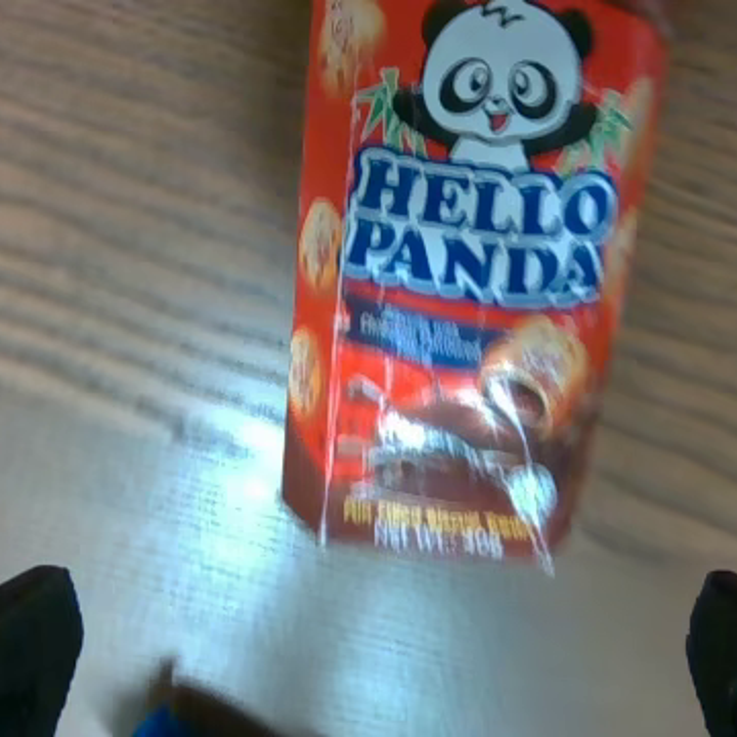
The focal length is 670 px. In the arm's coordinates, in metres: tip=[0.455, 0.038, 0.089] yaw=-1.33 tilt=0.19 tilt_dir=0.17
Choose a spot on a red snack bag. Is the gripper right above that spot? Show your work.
Red snack bag: at (482, 101)
Where the gripper would land: (372, 453)
Error right in the picture ~ 0.020 m
Error up in the picture ~ 0.074 m
Picture right, in the arm's axes = (cos(yaw), sin(yaw)) = (cos(-1.33), sin(-1.33)) = (0.238, -0.971)
Picture up, in the arm's axes = (-sin(yaw), cos(yaw)) = (0.971, 0.238)
Move = error right * picture right + error up * picture up = 0.020 * (0.238, -0.971) + 0.074 * (0.971, 0.238) = (0.077, -0.002) m
Goal = tip + move = (0.455, 0.038) + (0.077, -0.002) = (0.532, 0.036) m
Distance to move = sqrt(0.077**2 + (-0.002)**2) = 0.077 m
Lined up (within 0.02 m)? 0.077 >= 0.02, so no
